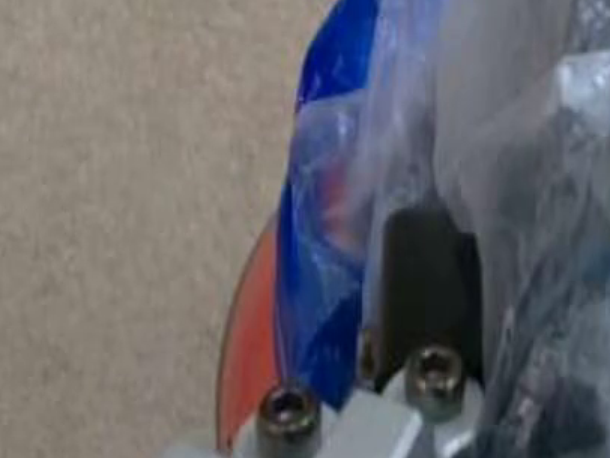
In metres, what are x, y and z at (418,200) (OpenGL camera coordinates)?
(0.019, 0.004, -0.121)

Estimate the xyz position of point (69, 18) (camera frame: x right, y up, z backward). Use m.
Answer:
(-0.137, 0.095, -0.461)

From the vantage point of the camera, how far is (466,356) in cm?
10.3

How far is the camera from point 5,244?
1.390ft

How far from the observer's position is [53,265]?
42.7cm

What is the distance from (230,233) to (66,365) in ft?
0.348

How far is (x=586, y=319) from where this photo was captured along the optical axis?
3.55 inches

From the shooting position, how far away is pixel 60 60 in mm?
453

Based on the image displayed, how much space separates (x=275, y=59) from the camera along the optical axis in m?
0.499

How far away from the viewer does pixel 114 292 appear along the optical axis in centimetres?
43.4

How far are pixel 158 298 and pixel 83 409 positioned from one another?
5.9cm

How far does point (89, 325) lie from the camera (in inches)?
16.77

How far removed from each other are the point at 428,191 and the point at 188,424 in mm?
332

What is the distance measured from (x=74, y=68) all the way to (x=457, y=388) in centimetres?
39.7

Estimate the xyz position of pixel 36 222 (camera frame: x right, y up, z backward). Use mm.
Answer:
(-144, 3, -430)

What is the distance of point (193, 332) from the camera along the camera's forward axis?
44.2cm

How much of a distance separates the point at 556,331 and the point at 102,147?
388 mm
